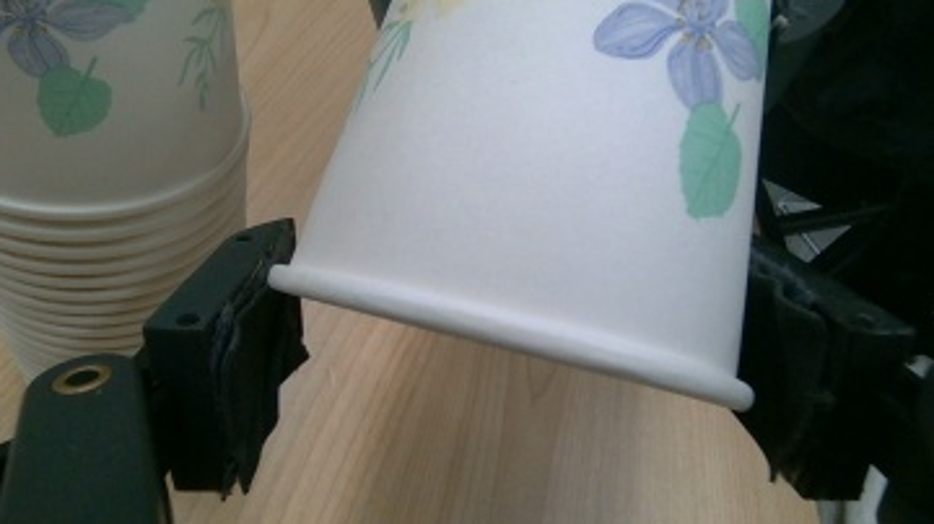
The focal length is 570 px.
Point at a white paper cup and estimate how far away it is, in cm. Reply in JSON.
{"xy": [530, 219], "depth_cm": 6.3}
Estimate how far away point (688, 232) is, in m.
0.066
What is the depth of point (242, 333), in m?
0.075
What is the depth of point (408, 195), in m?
0.068
